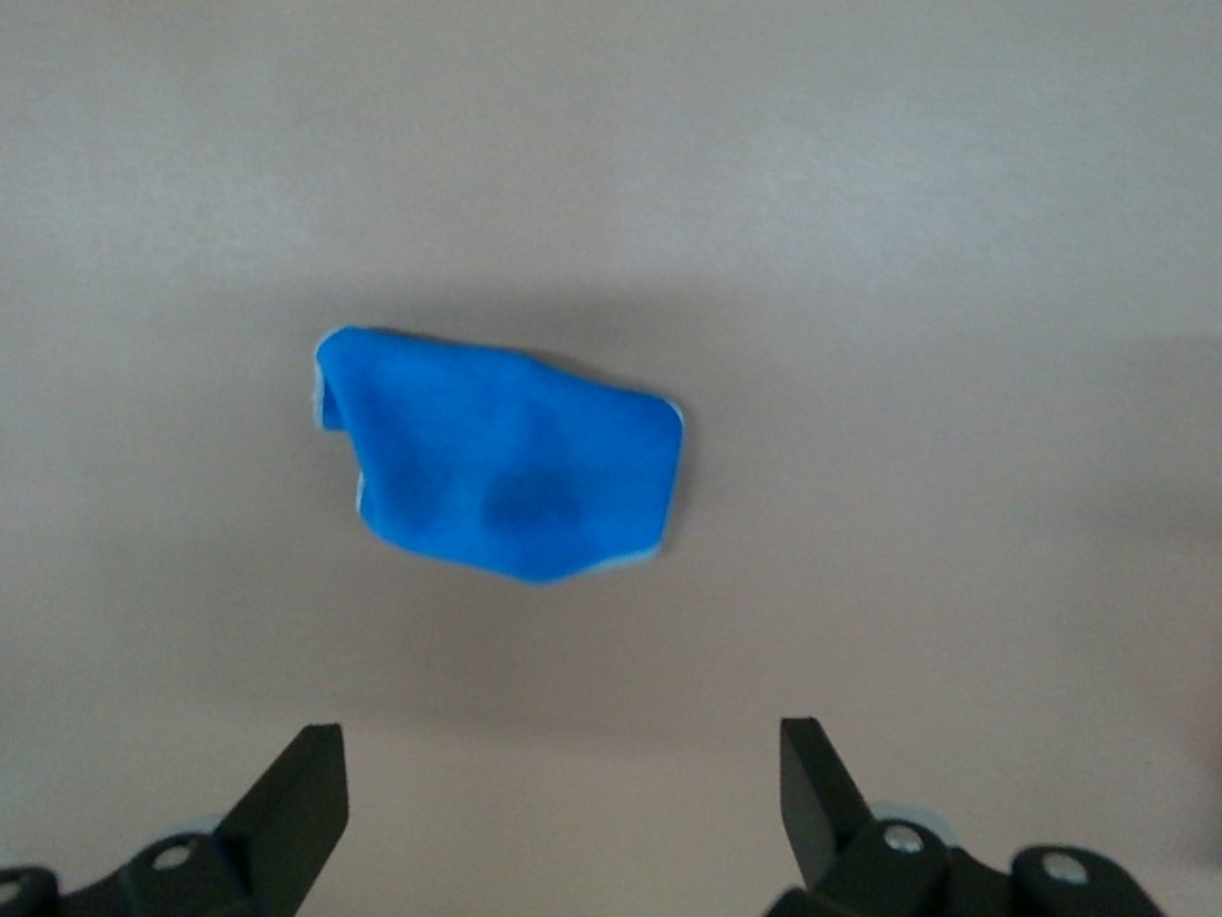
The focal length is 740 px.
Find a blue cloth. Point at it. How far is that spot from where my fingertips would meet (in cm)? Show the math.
Where the fingertips would meet: pixel (566, 730), depth ≈ 16.4 cm
Blue cloth: pixel (510, 467), depth ≈ 43.6 cm
Ahead = object depth - fingertip depth = 43.6 - 16.4 = 27.2 cm
Right of the fingertips ≈ -5.1 cm
Down from the fingertips ≈ -5.6 cm
Distance = sqrt(ahead^2 + right^2 + down^2) = sqrt(27.2^2 + (-5.1)^2 + (-5.6)^2) = 28.2 cm
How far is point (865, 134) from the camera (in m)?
0.383
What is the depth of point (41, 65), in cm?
44.2
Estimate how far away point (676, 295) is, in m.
0.421
